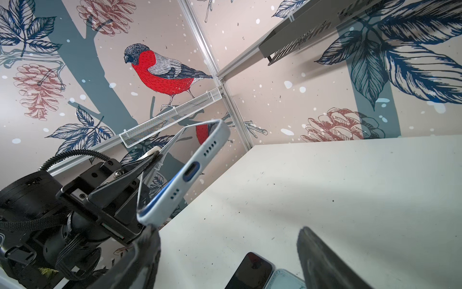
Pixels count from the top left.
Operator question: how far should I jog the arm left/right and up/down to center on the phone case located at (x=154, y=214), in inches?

1.5in to the left, 0.8in up

